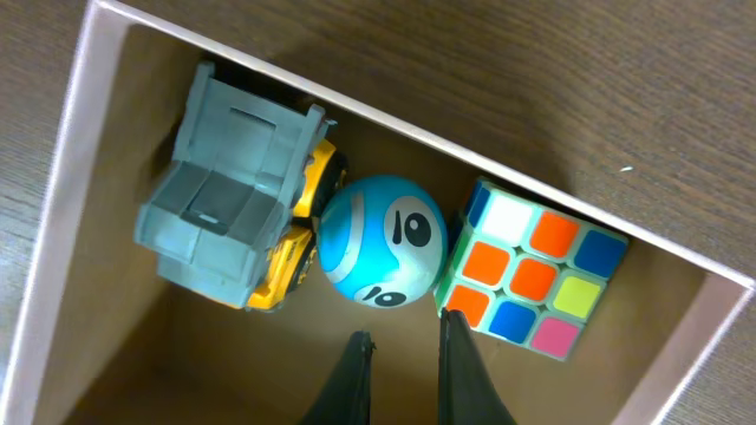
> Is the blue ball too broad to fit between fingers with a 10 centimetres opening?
No
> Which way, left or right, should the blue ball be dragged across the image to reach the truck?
Left
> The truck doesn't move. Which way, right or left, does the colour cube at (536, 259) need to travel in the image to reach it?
Left
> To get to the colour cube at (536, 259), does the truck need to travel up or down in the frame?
Down
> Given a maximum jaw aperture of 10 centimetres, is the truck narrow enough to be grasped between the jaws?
Yes
